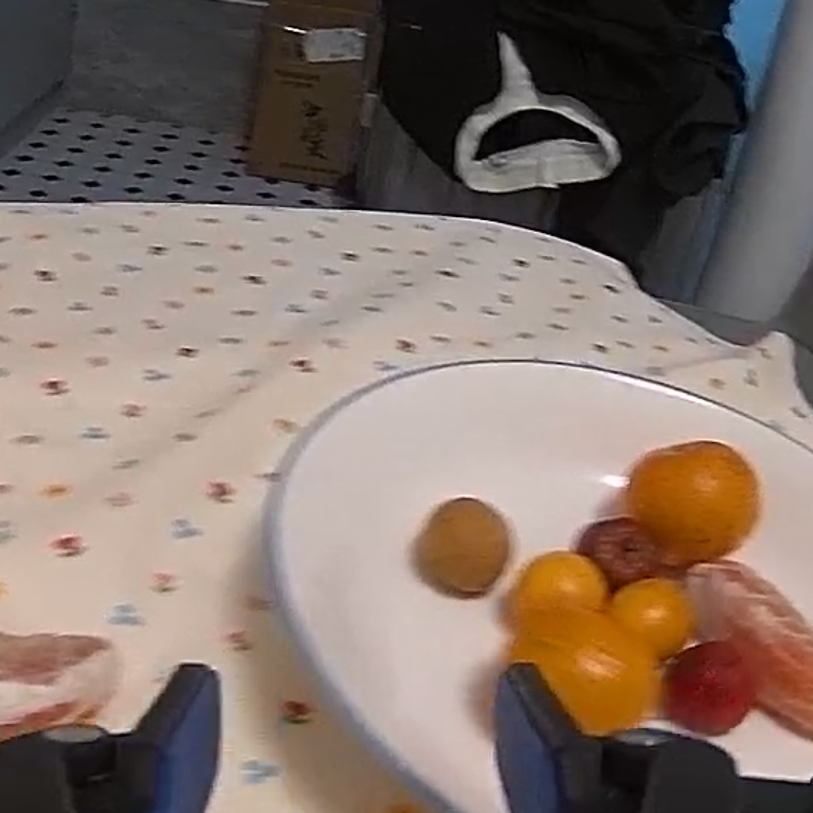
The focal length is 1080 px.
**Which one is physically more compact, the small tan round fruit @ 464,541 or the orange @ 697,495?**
small tan round fruit

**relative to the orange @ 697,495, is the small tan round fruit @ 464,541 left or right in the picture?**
left

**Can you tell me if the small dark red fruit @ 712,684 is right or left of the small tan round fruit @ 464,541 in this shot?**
right

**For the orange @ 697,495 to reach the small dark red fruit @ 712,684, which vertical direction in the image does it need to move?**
down

